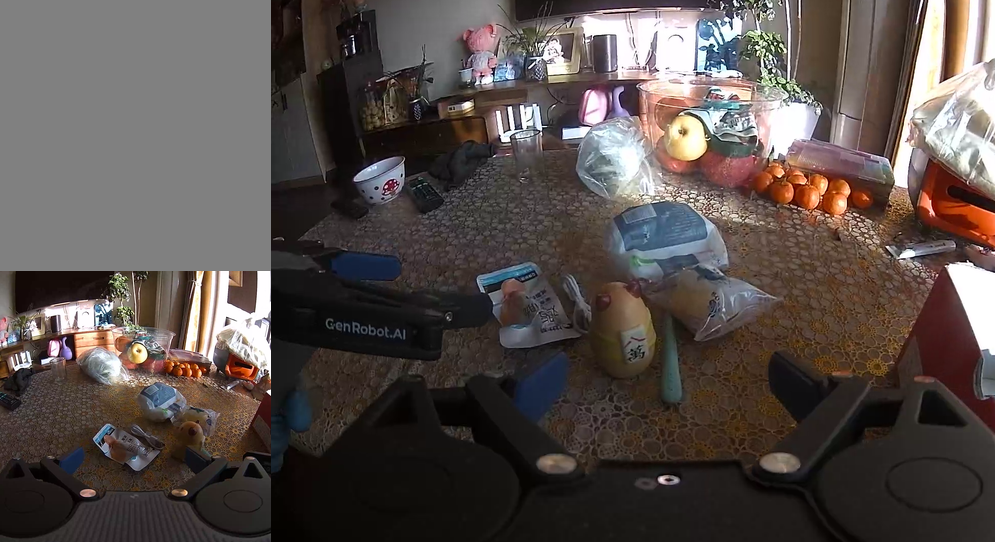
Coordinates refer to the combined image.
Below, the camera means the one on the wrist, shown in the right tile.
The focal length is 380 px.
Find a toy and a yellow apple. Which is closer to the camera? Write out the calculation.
Toy: at (622, 330), depth ≈ 25.2 cm
Yellow apple: at (686, 138), depth ≈ 52.2 cm
Depths: 25.2 < 52.2
Answer: toy
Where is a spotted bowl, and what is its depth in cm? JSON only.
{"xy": [380, 177], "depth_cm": 52.8}
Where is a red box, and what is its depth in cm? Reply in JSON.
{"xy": [933, 341], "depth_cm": 22.0}
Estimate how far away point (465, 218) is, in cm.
50.4
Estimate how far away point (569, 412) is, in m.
0.260
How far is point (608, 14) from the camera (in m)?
1.681
